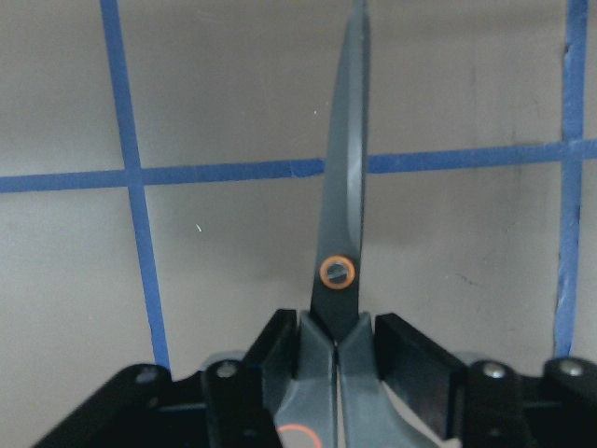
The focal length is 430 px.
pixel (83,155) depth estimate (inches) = 9.5
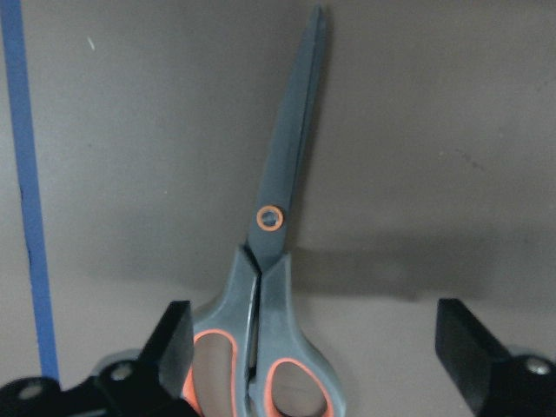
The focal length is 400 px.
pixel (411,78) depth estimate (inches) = 5.8
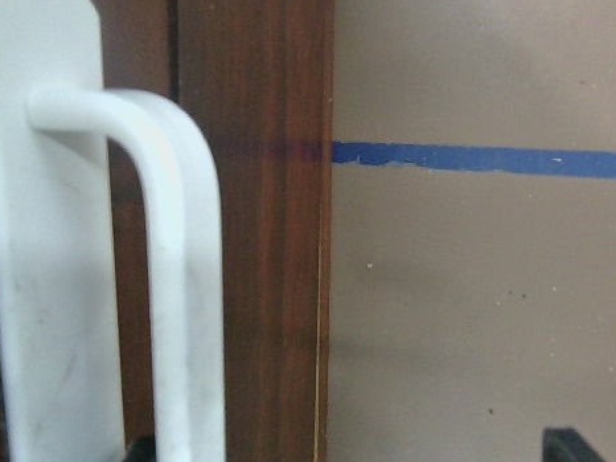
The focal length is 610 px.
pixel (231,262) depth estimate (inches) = 7.4
